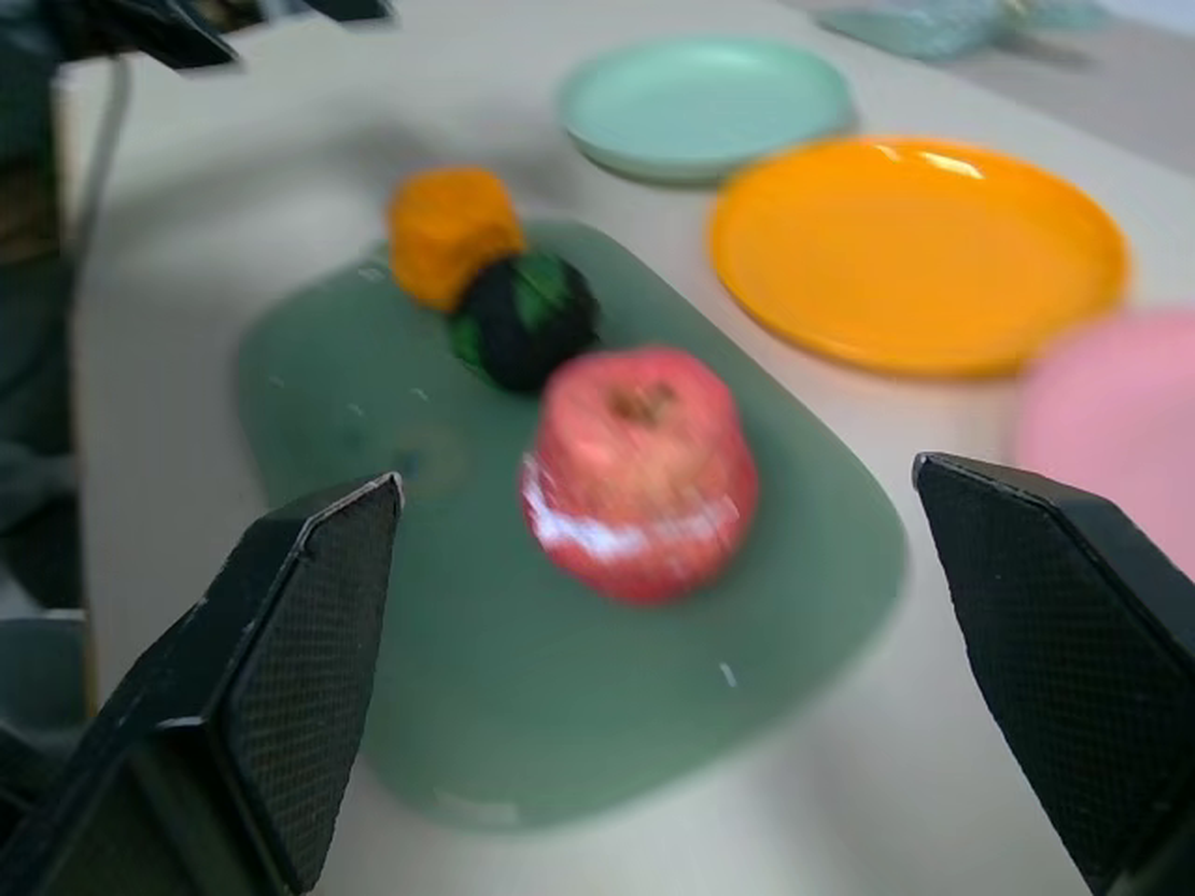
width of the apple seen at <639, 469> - 3 inches
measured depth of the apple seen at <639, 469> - 8 inches
